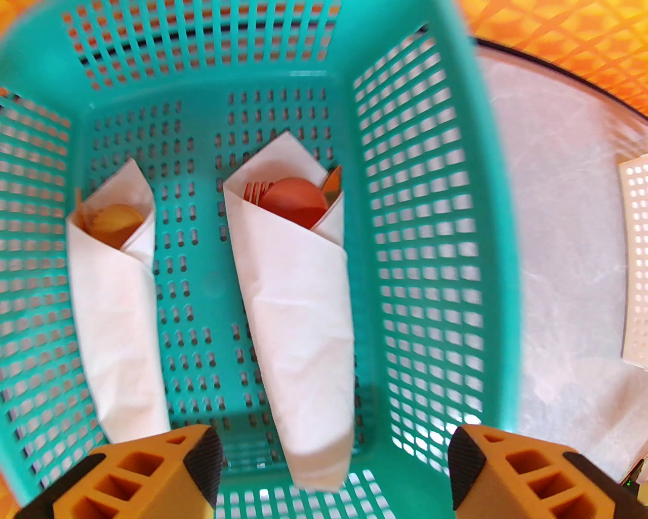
Query: I'm checking: the pale yellow spoon at (113, 223) further than 40 cm from the camera? Return a boolean.
Result: False
Query: Tell me how far into the scene the teal basket at (419, 254) sits, measured from the camera. Answer in centimetres. Reply in plain English.
Result: Close to 17.4 cm.
Query: Does the gap between the lens and the fork at (253, 191) exceed 11 cm? Return a boolean.
Result: True
Query: Estimate how far from the lens the paper napkin at (298, 314) is. Answer in centimetres. Reply in plain English.
Result: The camera is 18.2 cm from the paper napkin at (298, 314).
Query: I want to know how far the knife at (331, 182) is from the camera. Answer in centimetres. Reply in plain English.
Result: Its depth is about 21.0 cm.
